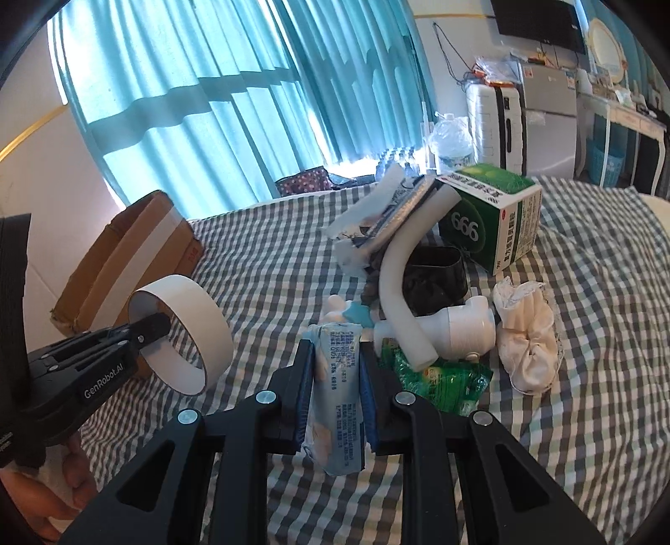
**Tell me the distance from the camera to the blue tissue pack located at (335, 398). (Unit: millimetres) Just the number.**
95

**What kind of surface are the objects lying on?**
A checkered cloth, likely bedding

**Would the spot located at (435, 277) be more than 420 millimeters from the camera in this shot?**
no

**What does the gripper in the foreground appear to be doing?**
Grasping a pale blue and white packet

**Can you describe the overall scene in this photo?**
Black gripper jaws are closed around a pale packet in front of a pile of household items, including a green box and a curved white tube. A second black gripper on the left holds a roll of tape near an open cardboard box. Behind them are bright teal curtains, a suitcase, a small fridge and a white dressing table.

